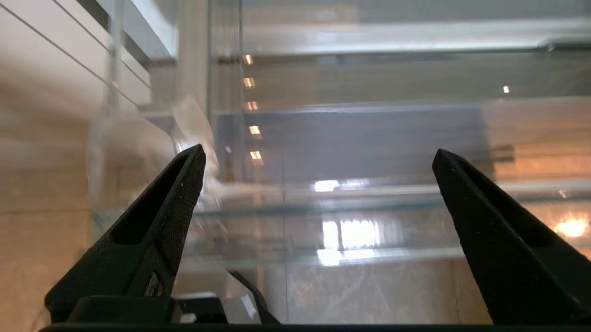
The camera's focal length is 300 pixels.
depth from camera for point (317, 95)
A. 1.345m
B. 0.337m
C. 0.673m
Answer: B
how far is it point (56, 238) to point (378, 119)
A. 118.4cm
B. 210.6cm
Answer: A
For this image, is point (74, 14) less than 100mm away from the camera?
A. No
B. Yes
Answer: A
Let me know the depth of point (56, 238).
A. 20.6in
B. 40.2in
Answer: B
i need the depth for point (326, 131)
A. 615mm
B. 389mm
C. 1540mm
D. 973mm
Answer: B
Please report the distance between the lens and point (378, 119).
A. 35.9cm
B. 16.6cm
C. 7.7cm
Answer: A
